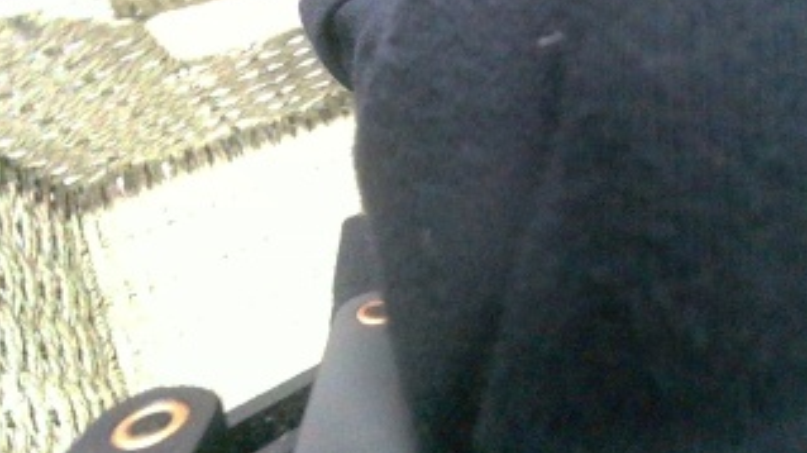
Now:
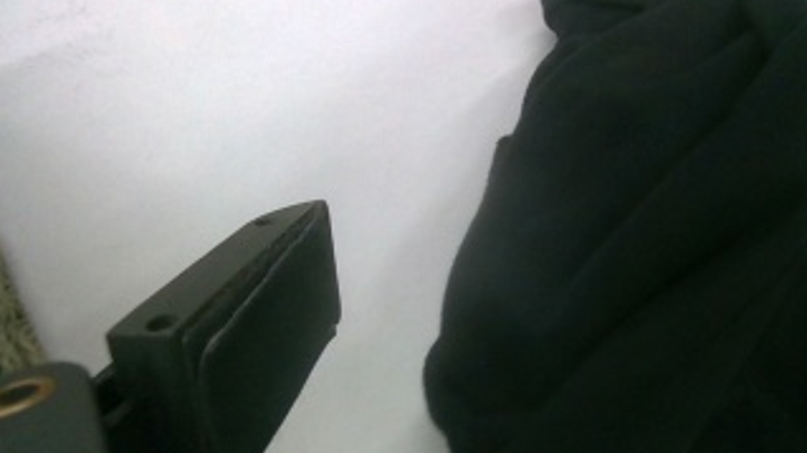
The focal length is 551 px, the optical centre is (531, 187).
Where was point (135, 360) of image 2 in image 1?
on the gripper
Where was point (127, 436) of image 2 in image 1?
on the gripper
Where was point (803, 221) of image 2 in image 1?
out of view
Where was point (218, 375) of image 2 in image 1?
on the gripper
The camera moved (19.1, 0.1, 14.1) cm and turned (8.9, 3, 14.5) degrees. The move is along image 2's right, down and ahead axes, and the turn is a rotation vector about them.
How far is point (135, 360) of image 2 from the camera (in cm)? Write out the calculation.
Same point in image 1: it moves with the camera, so can't triangulate
Depth by eye ≈ 5.8 cm
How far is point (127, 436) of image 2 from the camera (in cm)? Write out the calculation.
Same point in image 1: it moves with the camera, so can't triangulate
Depth by eye ≈ 5.7 cm
